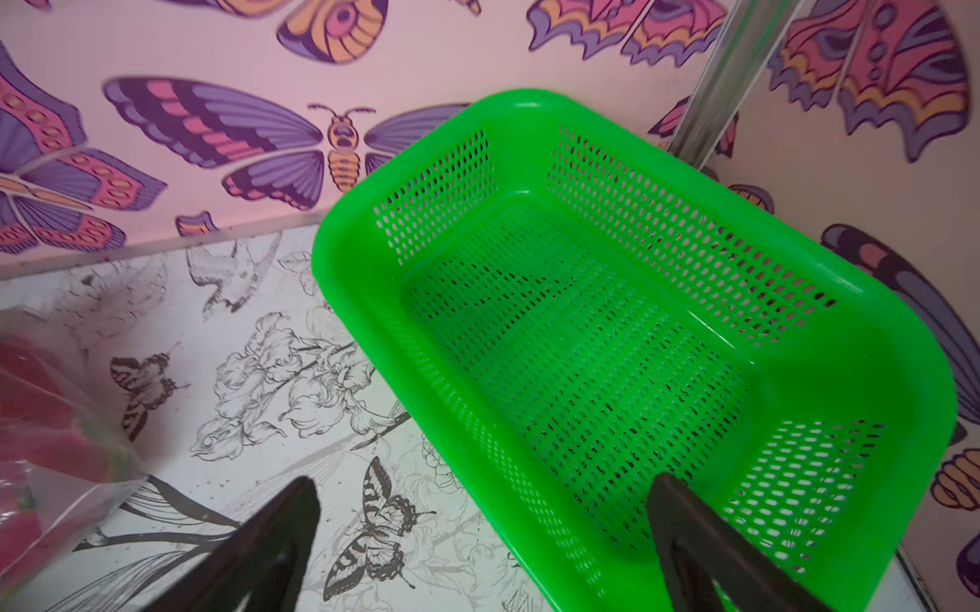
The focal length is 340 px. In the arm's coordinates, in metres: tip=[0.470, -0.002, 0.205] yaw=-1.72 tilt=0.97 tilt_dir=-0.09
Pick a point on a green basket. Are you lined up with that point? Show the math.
Green basket: pixel (604, 330)
Where the gripper would land if lowered vertically: (498, 500)
Offset right in the picture ≈ 0.095 m
Offset up in the picture ≈ 0.130 m
Picture right, in the arm's axes = (cos(yaw), sin(yaw)) = (cos(-1.72), sin(-1.72)) = (-0.149, -0.989)
Picture up, in the arm's axes = (-sin(yaw), cos(yaw)) = (0.989, -0.149)
Move = offset right * picture right + offset up * picture up = 0.095 * (-0.149, -0.989) + 0.130 * (0.989, -0.149) = (0.114, -0.113) m
New position = tip + move = (0.470, -0.002) + (0.114, -0.113) = (0.584, -0.115) m
Distance to move = sqrt(0.114^2 + (-0.113)^2) = 0.161 m
Lined up (within 0.02 m)? 0.161 >= 0.02, so no
